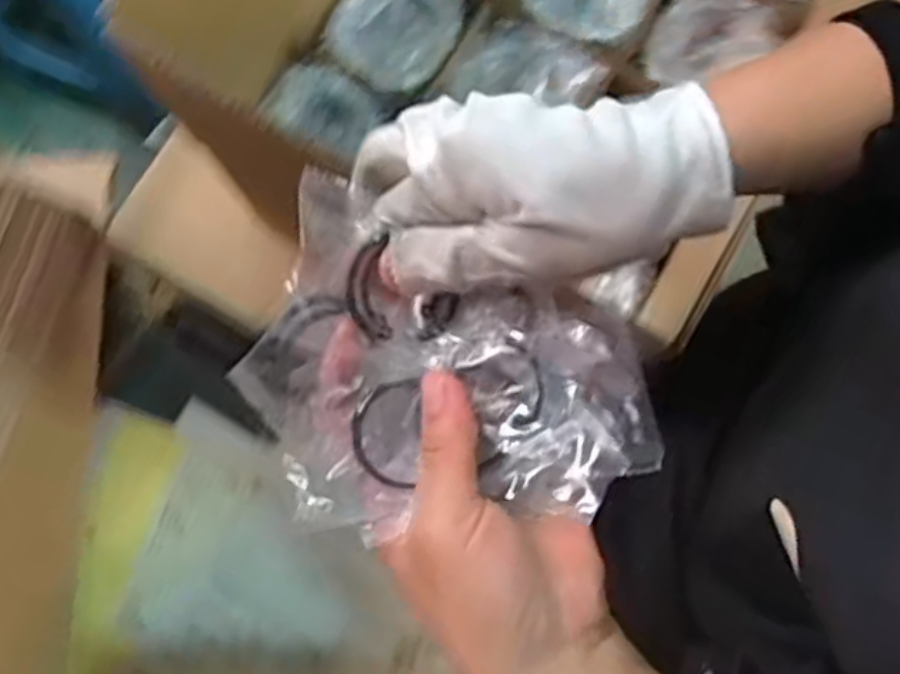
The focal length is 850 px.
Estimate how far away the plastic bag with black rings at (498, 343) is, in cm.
30.7
